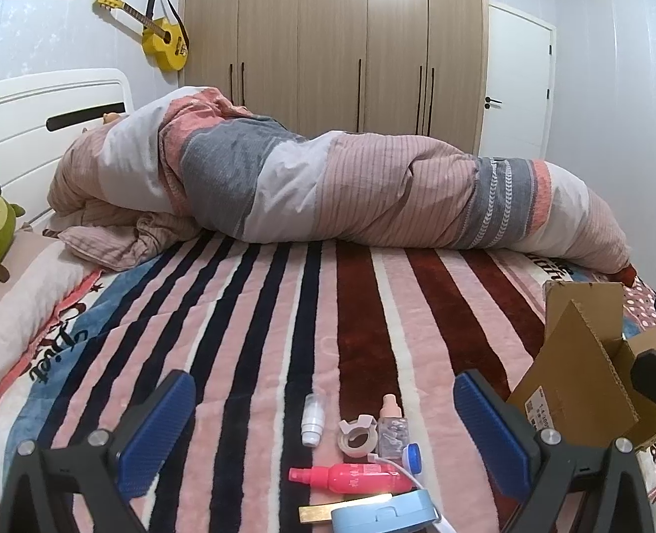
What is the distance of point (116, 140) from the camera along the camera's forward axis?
508 millimetres

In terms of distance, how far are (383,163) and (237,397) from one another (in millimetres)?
490

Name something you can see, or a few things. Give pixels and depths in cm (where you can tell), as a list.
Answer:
- peach cap (390, 407): 31.1 cm
- gold strip (326, 513)
- striped blanket (361, 304): 50.4 cm

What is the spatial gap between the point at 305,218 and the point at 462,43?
6.543ft

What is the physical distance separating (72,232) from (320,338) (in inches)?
22.53

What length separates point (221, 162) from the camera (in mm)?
552

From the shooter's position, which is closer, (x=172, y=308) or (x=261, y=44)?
(x=172, y=308)

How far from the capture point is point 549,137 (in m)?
2.269

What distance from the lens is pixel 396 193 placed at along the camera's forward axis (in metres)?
0.590

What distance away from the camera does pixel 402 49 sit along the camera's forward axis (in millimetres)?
1623

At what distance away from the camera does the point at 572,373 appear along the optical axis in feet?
0.627

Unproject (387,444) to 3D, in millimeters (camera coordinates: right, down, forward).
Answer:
(61, 179, 271)

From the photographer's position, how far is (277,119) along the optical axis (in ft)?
6.284

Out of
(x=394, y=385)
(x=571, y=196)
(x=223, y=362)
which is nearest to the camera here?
(x=394, y=385)

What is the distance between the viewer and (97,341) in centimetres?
39.0

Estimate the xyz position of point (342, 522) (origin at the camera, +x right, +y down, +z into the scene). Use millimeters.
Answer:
(11, 189, 170)

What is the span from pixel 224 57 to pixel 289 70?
475 millimetres

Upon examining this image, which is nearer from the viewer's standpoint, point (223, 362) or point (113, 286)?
point (223, 362)
